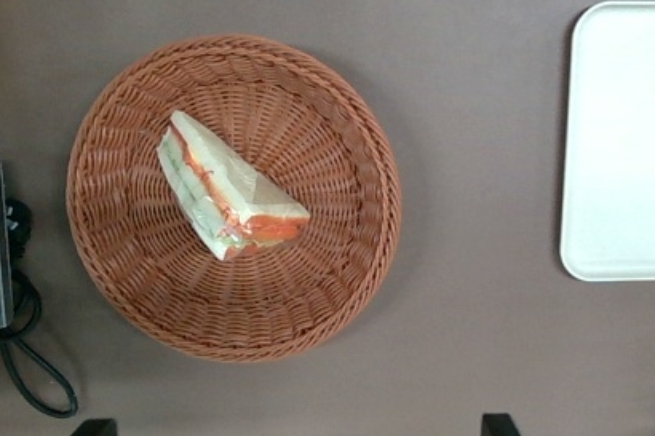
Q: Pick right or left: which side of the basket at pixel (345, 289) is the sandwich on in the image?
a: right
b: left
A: b
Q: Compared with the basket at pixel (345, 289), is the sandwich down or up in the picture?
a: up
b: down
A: a
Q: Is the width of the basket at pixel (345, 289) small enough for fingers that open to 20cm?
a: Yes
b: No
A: b
